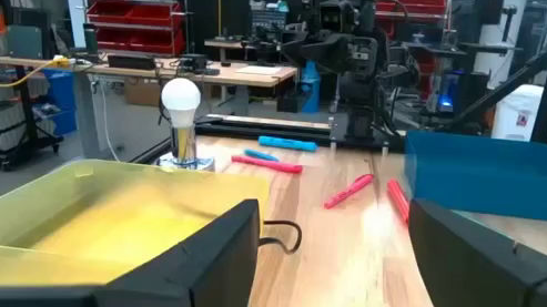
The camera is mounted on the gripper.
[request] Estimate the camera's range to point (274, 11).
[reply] 4.619 m
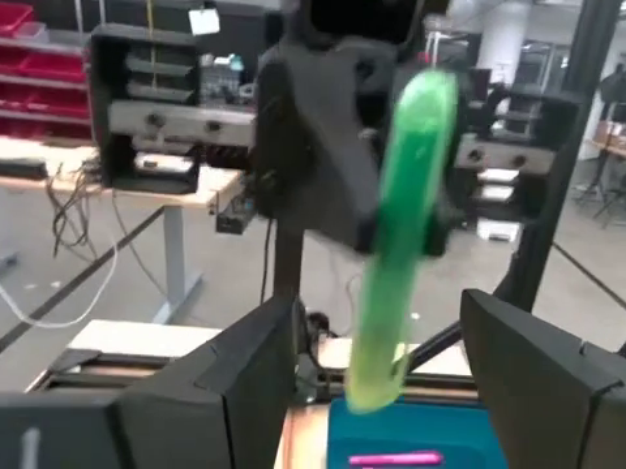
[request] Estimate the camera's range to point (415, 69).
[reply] 0.162 m
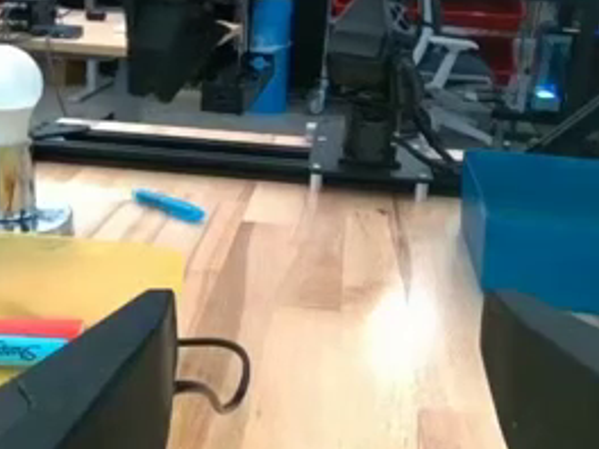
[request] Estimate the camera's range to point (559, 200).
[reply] 0.683 m
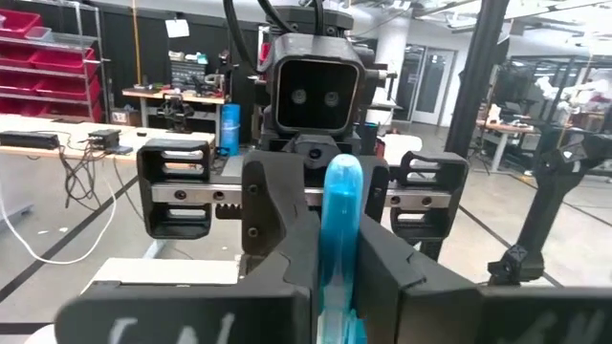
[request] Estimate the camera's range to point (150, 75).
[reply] 4.270 m
